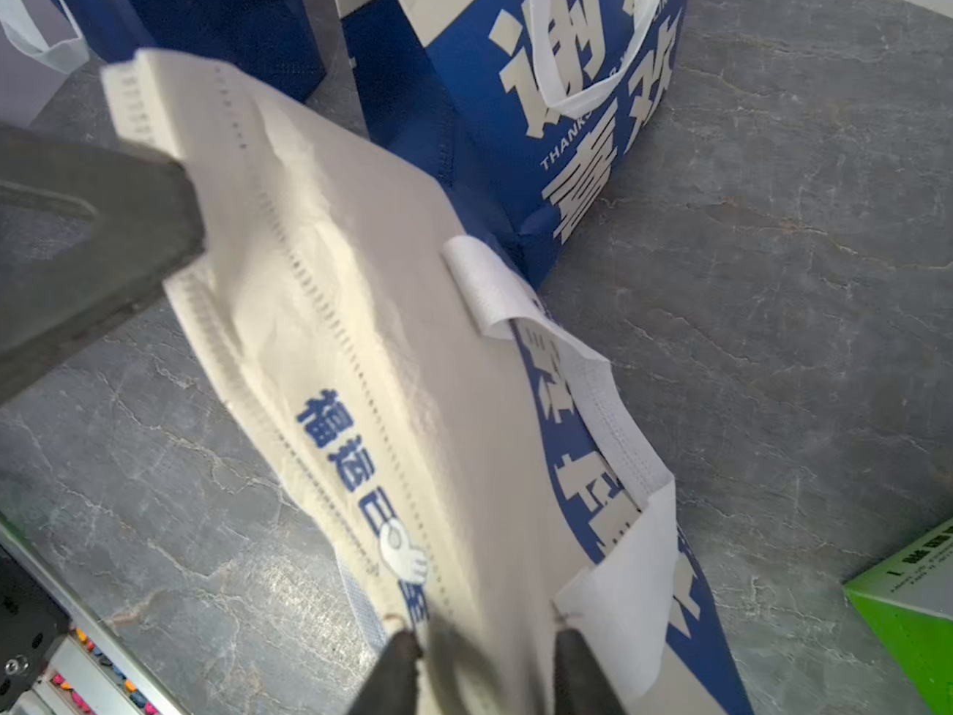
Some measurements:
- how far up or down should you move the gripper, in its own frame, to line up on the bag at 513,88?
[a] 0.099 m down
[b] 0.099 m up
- b
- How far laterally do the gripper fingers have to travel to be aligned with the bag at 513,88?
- 0.013 m to the right
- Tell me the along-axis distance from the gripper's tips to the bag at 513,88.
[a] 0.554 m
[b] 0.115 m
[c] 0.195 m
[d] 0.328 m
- c
